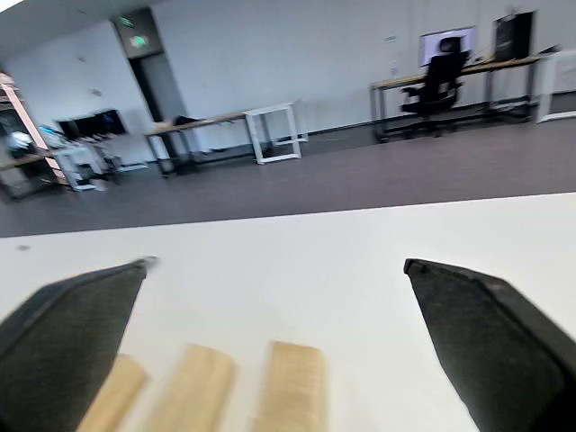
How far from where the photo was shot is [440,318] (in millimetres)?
79

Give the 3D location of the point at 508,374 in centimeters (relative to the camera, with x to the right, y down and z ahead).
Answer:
(4.5, 2.8, 5.5)

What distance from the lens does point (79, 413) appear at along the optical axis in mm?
63

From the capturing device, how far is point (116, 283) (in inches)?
3.16

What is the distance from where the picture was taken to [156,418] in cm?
16.7

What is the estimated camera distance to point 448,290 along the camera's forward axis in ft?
0.247

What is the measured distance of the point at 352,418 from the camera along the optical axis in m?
0.150

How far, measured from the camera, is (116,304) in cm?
8.0

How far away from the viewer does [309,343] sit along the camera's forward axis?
0.638ft

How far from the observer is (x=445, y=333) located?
0.254ft

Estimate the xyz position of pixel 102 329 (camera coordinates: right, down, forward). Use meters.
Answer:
(-0.049, 0.025, 0.073)

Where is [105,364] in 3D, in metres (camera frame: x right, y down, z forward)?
(-0.049, 0.035, 0.074)
